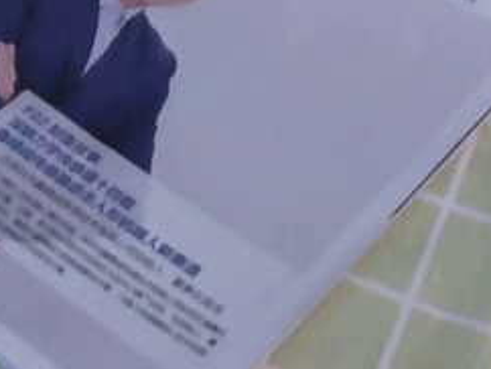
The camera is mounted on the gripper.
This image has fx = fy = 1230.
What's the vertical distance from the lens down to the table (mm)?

Around 308 millimetres.

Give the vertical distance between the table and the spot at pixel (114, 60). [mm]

Around 0 millimetres.

